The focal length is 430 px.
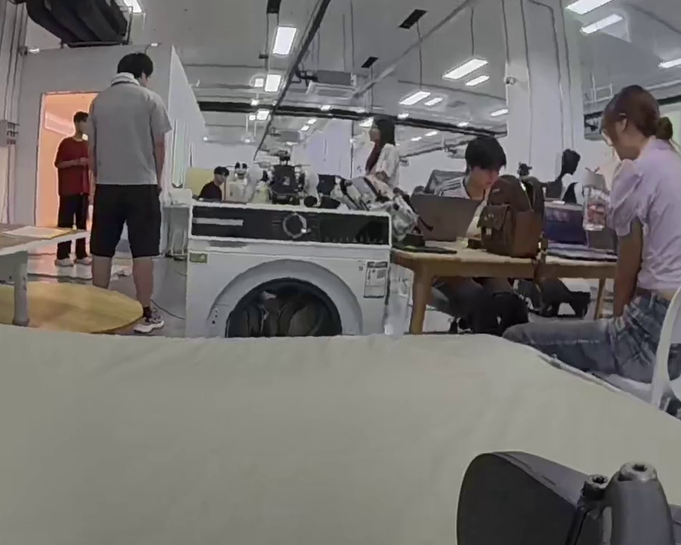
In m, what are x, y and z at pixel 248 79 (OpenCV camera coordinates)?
(-1.596, -3.646, 7.563)

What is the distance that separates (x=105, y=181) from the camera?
2207 mm

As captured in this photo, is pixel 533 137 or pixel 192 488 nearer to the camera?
pixel 192 488

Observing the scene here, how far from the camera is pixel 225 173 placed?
5726mm

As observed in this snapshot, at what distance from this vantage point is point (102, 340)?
769mm

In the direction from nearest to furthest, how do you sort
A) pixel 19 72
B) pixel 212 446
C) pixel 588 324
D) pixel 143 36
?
pixel 212 446
pixel 588 324
pixel 19 72
pixel 143 36

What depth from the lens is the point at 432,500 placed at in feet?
1.365

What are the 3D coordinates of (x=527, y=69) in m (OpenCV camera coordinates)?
(2.965, -2.870, 5.804)

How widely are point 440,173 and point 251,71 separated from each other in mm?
6367

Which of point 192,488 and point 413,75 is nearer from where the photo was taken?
point 192,488

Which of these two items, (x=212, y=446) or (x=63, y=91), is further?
(x=63, y=91)

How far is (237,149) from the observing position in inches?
291.33

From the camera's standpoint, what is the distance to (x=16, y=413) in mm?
426

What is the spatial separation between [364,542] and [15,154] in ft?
21.631

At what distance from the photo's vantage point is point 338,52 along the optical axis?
8.040m

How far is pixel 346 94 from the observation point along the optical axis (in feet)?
26.838

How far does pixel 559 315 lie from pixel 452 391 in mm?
3629

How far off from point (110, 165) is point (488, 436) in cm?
237.0

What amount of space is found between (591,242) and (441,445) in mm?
1571

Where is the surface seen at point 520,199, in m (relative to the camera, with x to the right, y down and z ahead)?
(0.586, -0.219, 1.331)

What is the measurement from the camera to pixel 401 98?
8.328m

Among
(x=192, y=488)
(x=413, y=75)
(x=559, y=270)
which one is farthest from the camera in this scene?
(x=413, y=75)

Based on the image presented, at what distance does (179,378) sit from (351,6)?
346.49 inches
